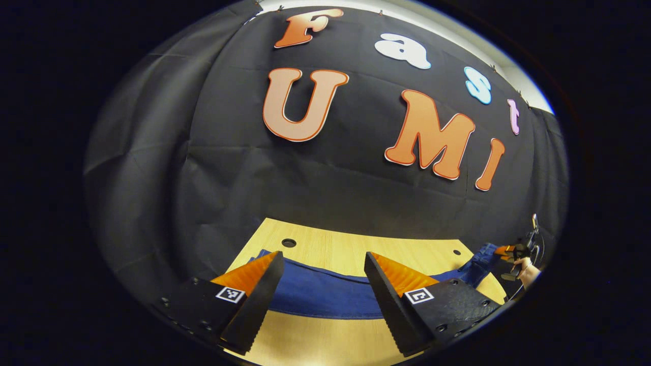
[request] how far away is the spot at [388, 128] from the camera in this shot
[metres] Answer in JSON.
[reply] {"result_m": 0.49}
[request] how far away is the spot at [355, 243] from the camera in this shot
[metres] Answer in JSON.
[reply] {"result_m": 0.65}
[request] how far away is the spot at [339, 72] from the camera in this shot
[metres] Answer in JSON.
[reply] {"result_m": 0.41}
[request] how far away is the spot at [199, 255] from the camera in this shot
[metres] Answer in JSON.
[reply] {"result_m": 0.53}
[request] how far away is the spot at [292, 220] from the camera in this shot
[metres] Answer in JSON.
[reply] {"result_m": 0.70}
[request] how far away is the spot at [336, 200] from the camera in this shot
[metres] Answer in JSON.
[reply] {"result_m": 0.63}
